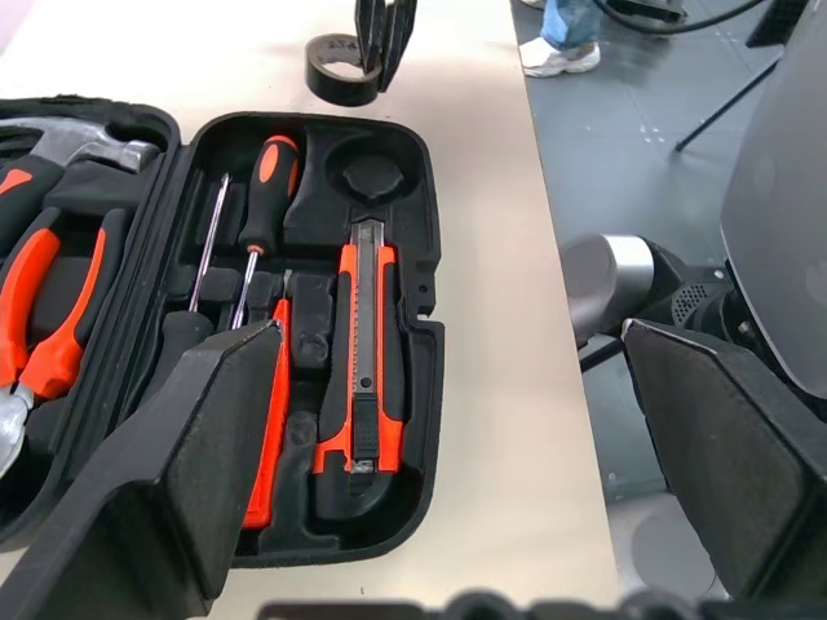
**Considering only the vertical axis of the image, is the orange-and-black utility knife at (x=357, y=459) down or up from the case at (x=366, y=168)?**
down

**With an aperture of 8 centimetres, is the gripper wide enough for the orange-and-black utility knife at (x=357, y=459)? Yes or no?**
yes

